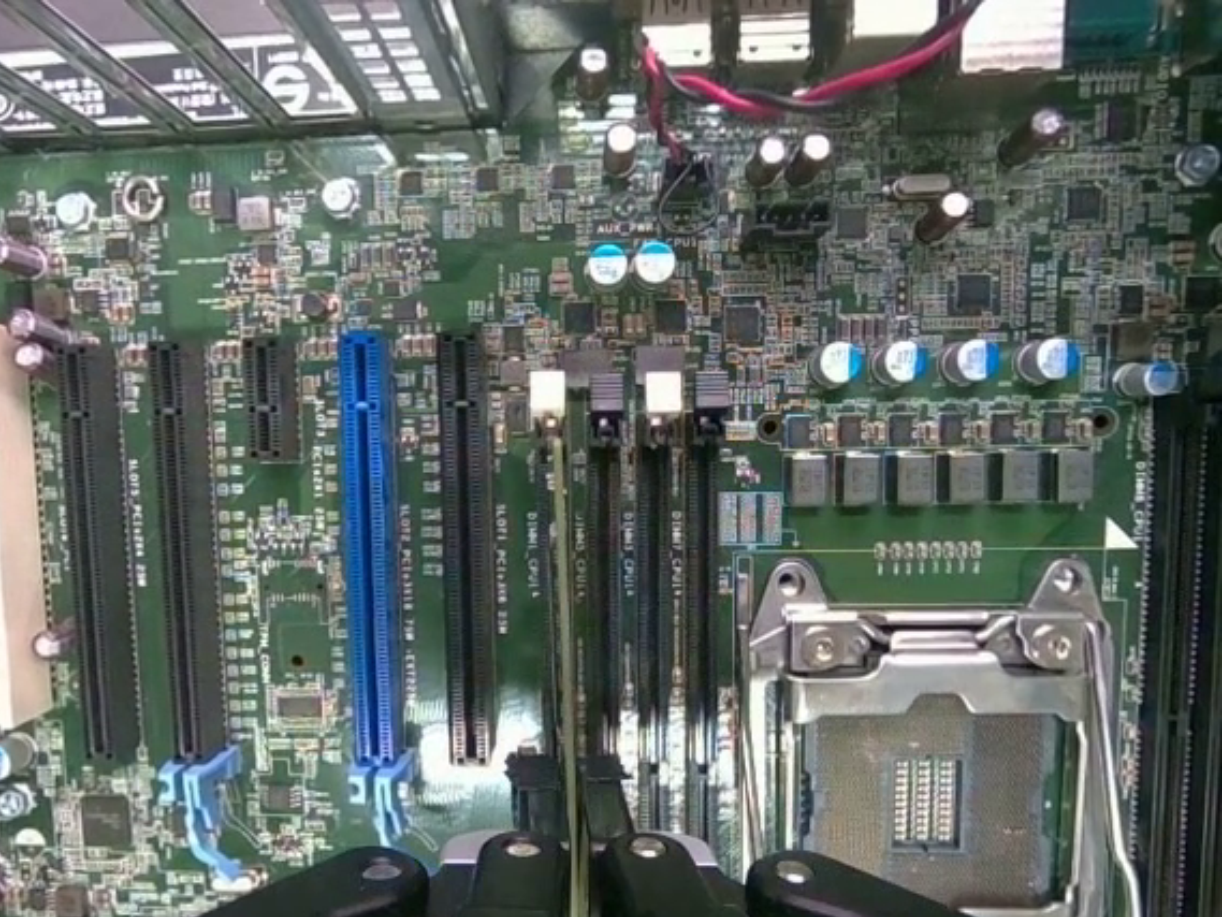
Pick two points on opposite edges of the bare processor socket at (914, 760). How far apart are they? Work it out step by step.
Actual span ≈ 7.5 cm
Edge pixels: (750, 760), (1107, 760)
Span in pixels = 1107 − 750 = 357 px
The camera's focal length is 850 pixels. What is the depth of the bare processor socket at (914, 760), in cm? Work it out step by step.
Distance from the camera = focal length × actual span / span in pixels = 850 × 7.5 / 357 = 17.9 cm
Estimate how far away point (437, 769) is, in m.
0.187
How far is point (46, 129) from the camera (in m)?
0.173
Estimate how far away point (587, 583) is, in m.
0.180
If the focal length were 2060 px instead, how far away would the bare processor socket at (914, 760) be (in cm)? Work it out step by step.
Distance from the camera = focal length × actual span / span in pixels = 2060 × 7.5 / 357 = 43.3 cm
